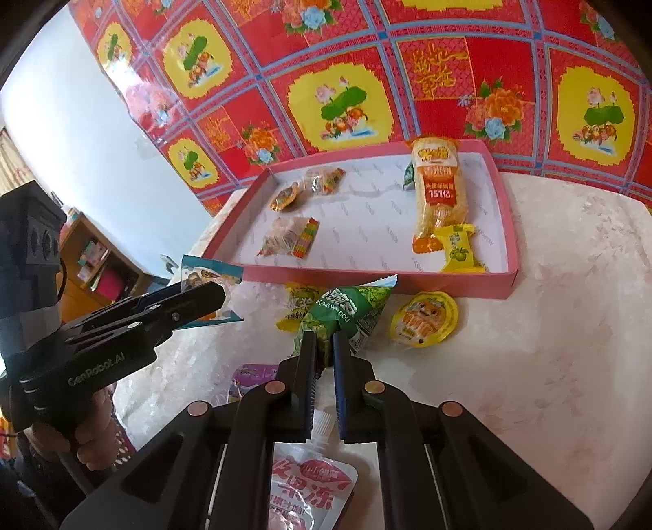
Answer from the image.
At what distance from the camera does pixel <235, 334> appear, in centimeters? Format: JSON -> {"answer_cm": 20.8}
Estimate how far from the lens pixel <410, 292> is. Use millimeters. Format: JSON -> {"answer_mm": 163}
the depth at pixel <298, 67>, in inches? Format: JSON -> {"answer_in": 7.8}
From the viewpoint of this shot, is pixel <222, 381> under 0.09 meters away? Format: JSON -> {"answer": false}
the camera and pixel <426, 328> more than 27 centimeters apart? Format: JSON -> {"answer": false}
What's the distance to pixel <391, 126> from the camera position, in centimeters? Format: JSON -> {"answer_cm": 22.9}
